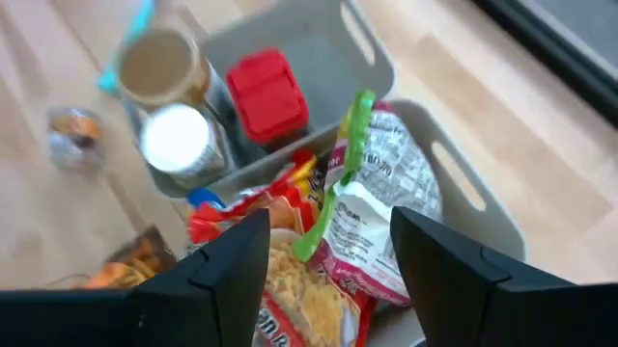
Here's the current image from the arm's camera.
shallower of the spot at pixel (367, 57) and the spot at pixel (60, 47) - The spot at pixel (367, 57)
the spot at pixel (257, 30) ↔ the spot at pixel (589, 18) distance - 0.311 meters
lens-to-spot at pixel (474, 140) distance - 0.282 meters
the spot at pixel (589, 18) distance to camera - 0.291 meters
